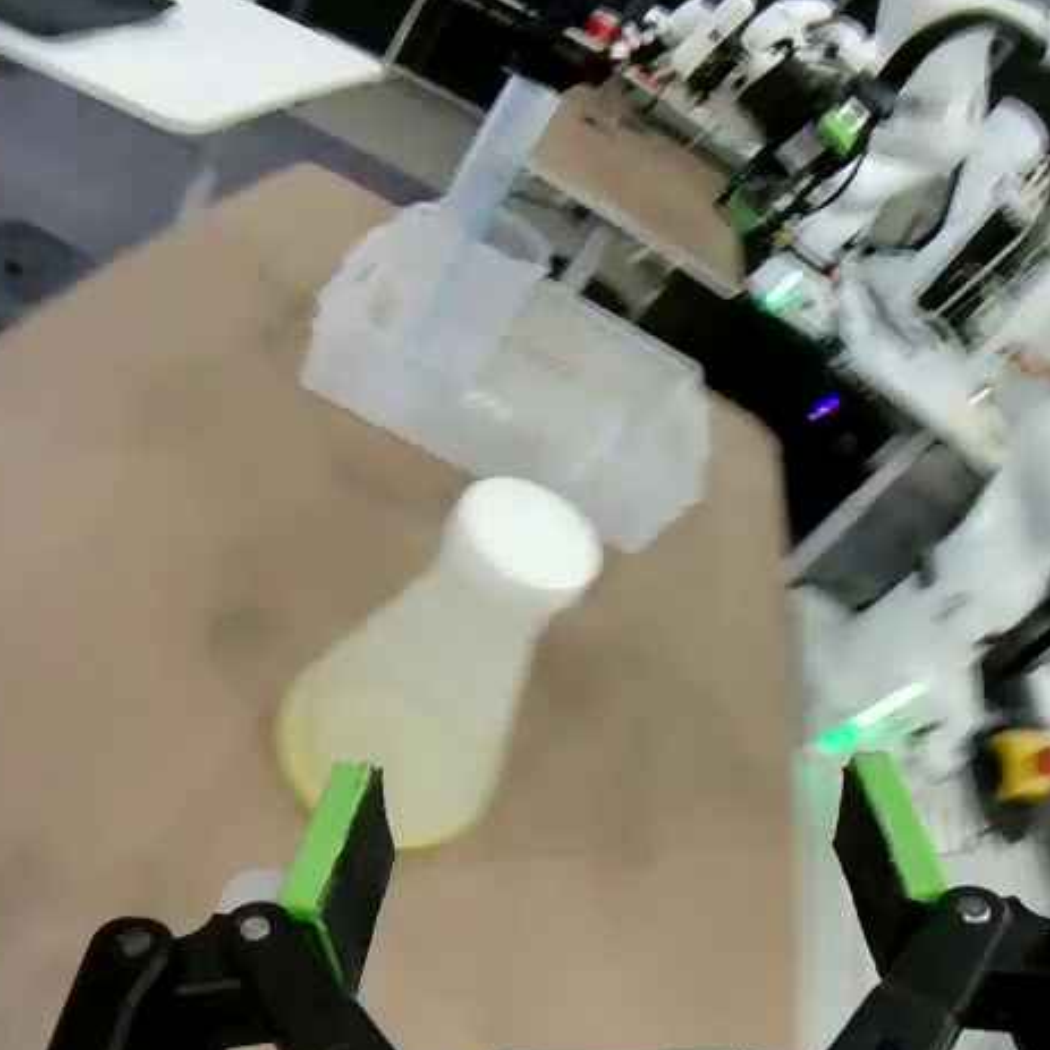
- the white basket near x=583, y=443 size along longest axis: 0.294 m.
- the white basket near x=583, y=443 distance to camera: 0.530 m.
